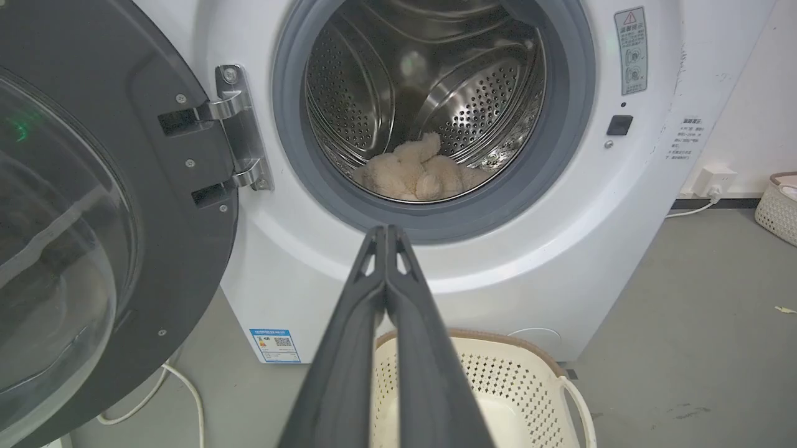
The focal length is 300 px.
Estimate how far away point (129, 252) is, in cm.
27.0
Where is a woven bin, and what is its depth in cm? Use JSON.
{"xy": [518, 381], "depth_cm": 49.7}
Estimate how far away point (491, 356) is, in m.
0.498
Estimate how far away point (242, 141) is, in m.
0.336
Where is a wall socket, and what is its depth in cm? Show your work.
Pixel: (715, 175)
Edges: (705, 196), (723, 165)
Apparent span = √((723 − 705)² + (196 − 165)²) = 36 px
Physical span ≈ 11.0 cm
Distance = focal length × physical span / apparent span = 300 × 11.0 / 36 = 91.7 cm
